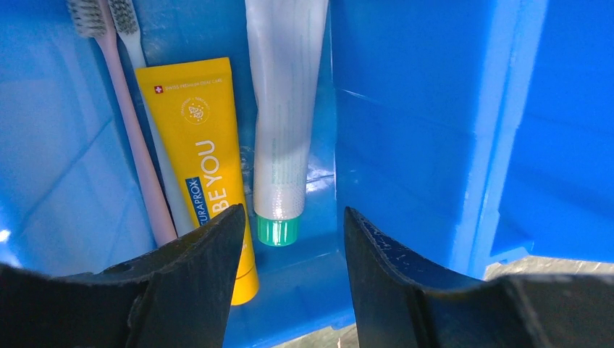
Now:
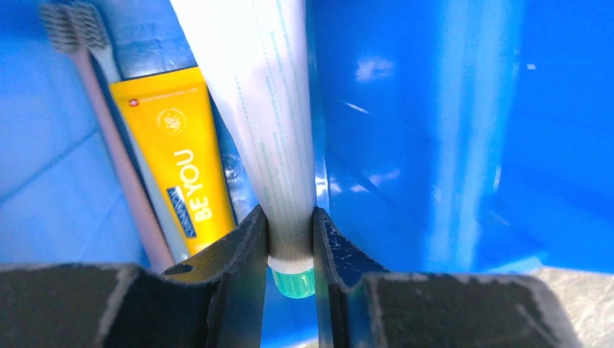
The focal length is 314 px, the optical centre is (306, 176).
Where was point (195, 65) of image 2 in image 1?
[221, 56]
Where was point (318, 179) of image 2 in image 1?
[327, 171]
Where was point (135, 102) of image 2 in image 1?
[160, 89]
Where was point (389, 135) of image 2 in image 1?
[417, 132]
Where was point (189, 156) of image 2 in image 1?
[210, 146]
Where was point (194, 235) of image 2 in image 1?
hidden
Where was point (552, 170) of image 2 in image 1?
[540, 171]
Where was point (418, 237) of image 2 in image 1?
[444, 227]
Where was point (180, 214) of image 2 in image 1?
[197, 205]
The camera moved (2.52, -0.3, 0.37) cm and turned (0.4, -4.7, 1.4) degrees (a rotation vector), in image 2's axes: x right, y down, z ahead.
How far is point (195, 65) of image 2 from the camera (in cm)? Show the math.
Same point in image 1: (221, 56)
Lens distortion: small
Without the rotation = (221, 56) rotated by (-0.4, 4.7, -1.4) degrees = (245, 62)
Shift in x = 245 - 195 = 50 px
Pixels from centre = 245 - 306 = -61 px
Depth = (focal length × move right - pixels from centre × move ahead) / shift = (314 × 2.52 - (-61) × 0.37) / 50 = (791.28 - (-22.57)) / 50 = 813.85 / 50 = 16.3 cm
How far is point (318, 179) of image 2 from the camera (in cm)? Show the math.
Same point in image 1: (327, 171)
Lens distortion: small
Without the rotation = (327, 171) rotated by (-0.4, 4.7, -1.4) degrees = (353, 172)
Shift in x = 353 - 318 = 35 px
Pixels from centre = 353 - 306 = 47 px
Depth = (focal length × move right - pixels from centre × move ahead) / shift = (314 × 2.52 - 47 × 0.37) / 35 = (791.28 - 17.39) / 35 = 773.89 / 35 = 22.1 cm
